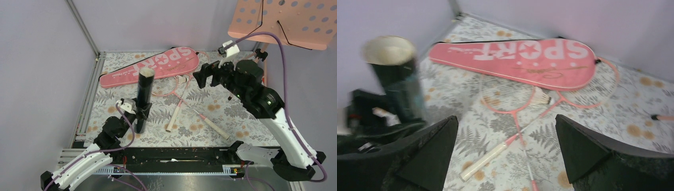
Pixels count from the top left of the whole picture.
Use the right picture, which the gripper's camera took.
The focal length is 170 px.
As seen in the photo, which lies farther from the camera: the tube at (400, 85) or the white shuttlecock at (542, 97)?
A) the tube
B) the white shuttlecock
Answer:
B)
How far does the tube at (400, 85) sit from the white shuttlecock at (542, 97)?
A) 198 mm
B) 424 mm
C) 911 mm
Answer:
B)
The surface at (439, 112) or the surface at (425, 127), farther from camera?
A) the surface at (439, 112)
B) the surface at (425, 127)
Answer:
A)
